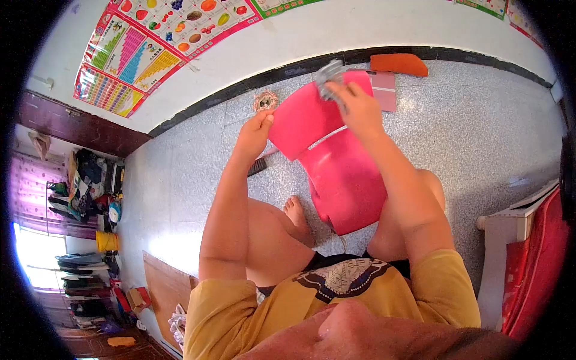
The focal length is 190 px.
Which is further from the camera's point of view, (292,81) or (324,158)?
(292,81)

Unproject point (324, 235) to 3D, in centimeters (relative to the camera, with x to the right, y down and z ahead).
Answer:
(14.7, 25.8, 77.1)

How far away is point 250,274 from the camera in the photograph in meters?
0.390

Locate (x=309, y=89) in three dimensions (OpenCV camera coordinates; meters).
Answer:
(0.041, -0.197, 0.387)

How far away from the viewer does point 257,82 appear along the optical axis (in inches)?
37.69

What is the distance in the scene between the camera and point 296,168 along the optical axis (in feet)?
2.842

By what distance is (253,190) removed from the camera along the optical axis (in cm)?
92.1

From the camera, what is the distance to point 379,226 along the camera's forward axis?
44.5cm

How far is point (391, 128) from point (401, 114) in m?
0.099

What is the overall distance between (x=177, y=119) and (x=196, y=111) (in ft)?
0.681

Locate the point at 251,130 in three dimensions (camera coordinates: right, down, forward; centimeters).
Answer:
(-8.0, -9.3, 36.4)

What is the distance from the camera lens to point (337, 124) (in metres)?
0.499

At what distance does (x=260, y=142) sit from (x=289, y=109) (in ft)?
0.346

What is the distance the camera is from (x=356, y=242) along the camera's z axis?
72.2cm

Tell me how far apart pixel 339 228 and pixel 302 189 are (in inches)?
13.12

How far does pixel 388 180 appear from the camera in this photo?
349mm

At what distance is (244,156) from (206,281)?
0.249 m

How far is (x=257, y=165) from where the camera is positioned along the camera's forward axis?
3.033 feet

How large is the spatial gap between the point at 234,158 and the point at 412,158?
2.381ft
